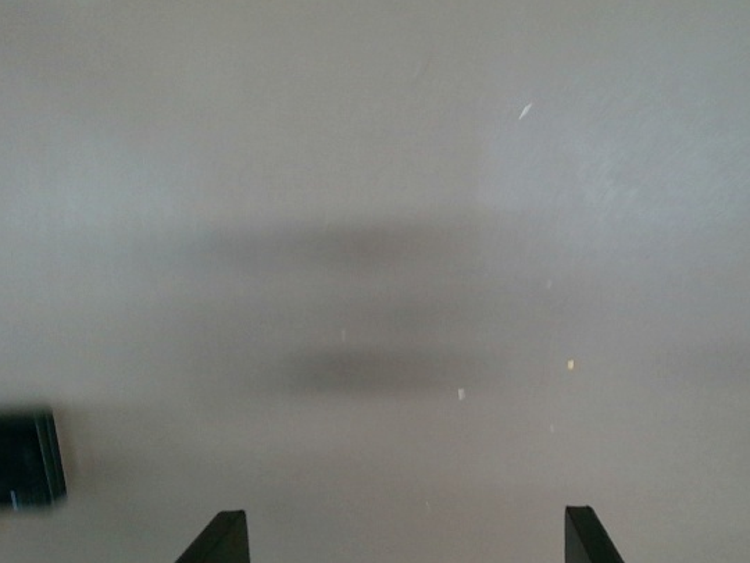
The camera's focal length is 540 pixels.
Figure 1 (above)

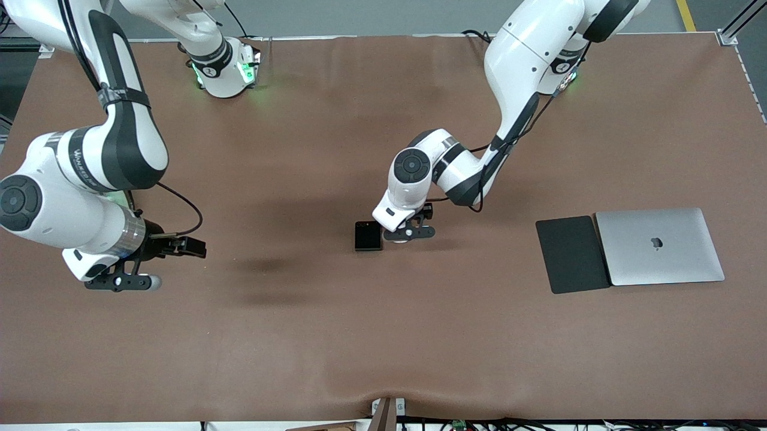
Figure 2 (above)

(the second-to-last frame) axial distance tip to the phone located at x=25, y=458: 26.1 cm.
